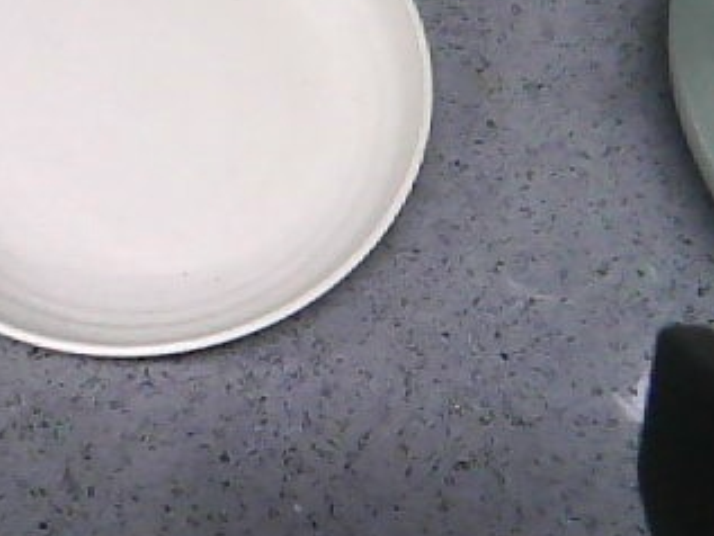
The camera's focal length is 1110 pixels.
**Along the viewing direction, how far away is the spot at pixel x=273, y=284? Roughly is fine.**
35 cm

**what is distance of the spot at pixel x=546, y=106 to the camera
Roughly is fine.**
41 cm

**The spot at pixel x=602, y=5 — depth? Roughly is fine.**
43 cm

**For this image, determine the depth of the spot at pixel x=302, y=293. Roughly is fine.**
34 cm

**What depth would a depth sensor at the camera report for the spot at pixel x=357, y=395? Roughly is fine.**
36 cm

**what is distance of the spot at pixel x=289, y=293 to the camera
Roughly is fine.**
35 cm

